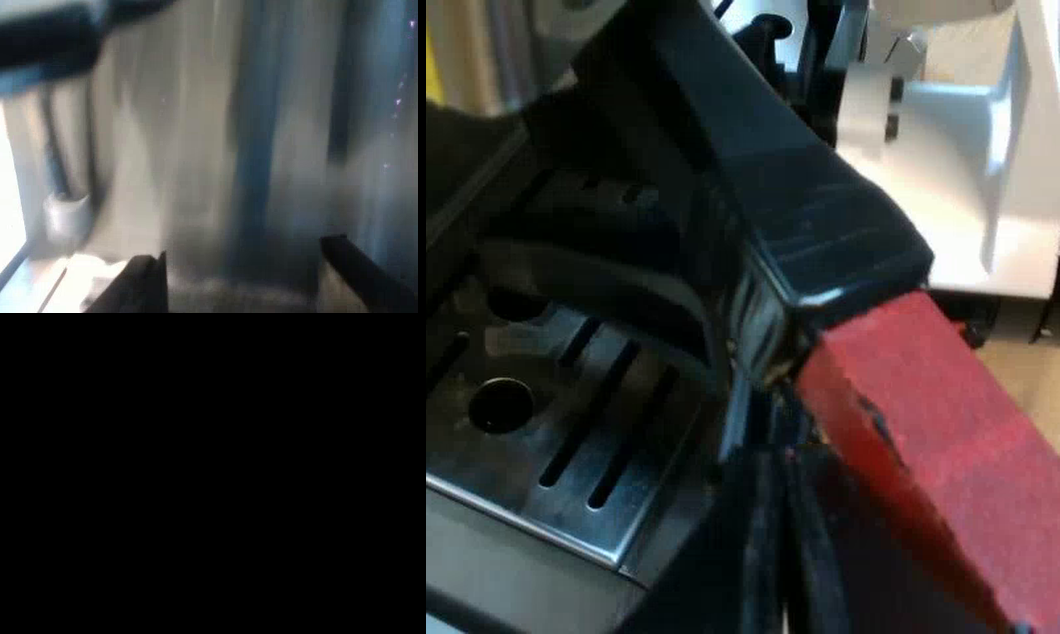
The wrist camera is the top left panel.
The machine at (293, 125) sits 14.5 centimetres from the camera.
Pixel (300, 177) sits 15.3 centimetres from the camera.
The small grey post at (68, 209) sits 16.8 centimetres from the camera.
Pixel (99, 312) sits 9.3 centimetres from the camera.
Pixel (392, 124) sits 13.9 centimetres from the camera.
Pixel (359, 14) sits 12.7 centimetres from the camera.
In camera coordinates, pixel (308, 160) has a depth of 15.0 centimetres.
